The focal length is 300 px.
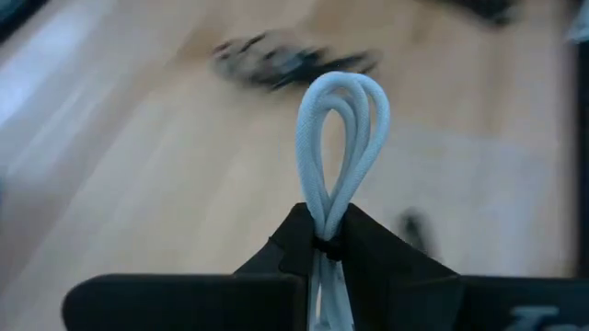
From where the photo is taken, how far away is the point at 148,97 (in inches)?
14.20

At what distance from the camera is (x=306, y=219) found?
9.1 cm

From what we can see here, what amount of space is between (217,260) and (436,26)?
1.319 feet

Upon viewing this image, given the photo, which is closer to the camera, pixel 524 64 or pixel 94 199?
pixel 94 199

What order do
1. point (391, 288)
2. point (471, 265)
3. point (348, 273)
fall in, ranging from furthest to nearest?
point (471, 265), point (348, 273), point (391, 288)

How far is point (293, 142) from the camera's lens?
0.325 meters

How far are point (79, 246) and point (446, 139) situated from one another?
38.9 centimetres

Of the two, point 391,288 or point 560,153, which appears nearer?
point 391,288

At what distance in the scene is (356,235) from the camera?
0.263ft

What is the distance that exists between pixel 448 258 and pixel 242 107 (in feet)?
0.871

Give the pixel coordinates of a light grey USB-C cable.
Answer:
(342, 119)

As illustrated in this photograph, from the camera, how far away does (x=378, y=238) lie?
0.077 meters

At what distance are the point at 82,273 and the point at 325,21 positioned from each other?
40.7 cm

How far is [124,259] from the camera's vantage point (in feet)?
0.907

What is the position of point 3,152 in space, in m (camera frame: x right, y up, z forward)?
(-0.332, 0.019, 0.334)

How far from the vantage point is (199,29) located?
41.0 cm

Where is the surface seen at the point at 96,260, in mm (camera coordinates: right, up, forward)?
(-188, -86, 277)

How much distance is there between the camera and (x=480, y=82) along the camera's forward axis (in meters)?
0.354
